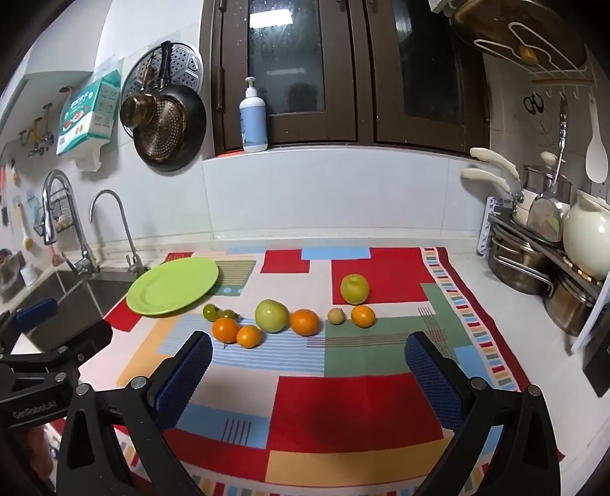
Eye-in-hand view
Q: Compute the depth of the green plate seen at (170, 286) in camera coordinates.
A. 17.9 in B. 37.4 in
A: A. 17.9 in
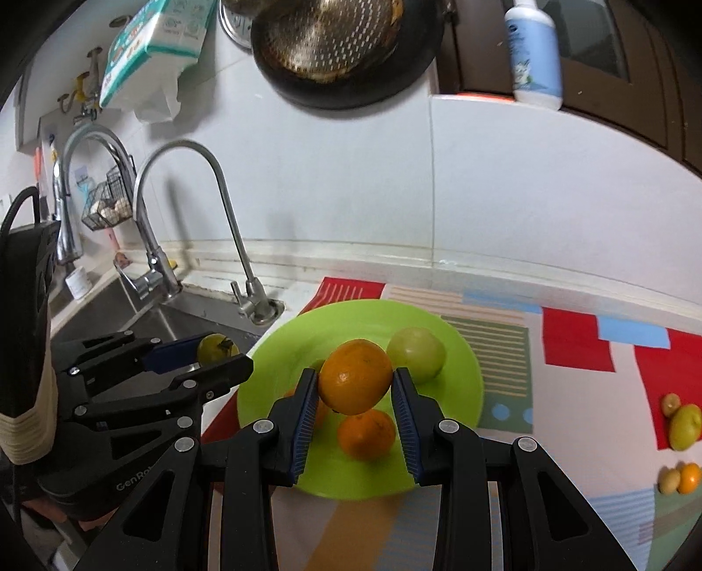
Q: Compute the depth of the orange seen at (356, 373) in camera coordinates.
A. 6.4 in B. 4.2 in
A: B. 4.2 in
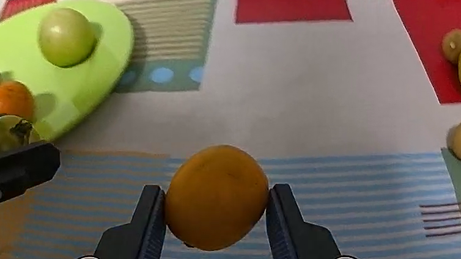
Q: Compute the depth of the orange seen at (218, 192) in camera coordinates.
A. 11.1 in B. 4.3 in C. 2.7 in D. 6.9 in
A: B. 4.3 in
